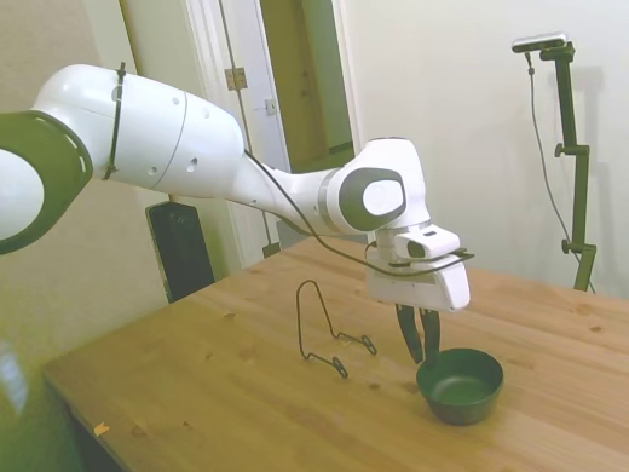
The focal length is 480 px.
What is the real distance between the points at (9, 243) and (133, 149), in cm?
12.6
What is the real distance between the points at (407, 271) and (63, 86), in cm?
48.4
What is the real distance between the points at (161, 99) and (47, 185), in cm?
13.4
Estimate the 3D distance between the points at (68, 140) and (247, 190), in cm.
25.5
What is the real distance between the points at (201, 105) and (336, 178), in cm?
20.3
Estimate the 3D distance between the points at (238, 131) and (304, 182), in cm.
18.7
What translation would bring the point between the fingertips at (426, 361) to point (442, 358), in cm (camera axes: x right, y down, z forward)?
2.2, -1.1, -1.9
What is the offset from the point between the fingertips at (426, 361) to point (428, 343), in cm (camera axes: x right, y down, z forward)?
0.1, -3.7, -2.8
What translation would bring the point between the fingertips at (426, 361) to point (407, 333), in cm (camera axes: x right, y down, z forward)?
-3.0, -4.0, 0.9
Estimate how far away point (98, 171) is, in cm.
44.0
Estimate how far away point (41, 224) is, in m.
0.363
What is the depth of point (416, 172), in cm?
69.8
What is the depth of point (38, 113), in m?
0.381
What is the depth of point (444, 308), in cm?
66.4
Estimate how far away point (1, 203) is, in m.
0.337
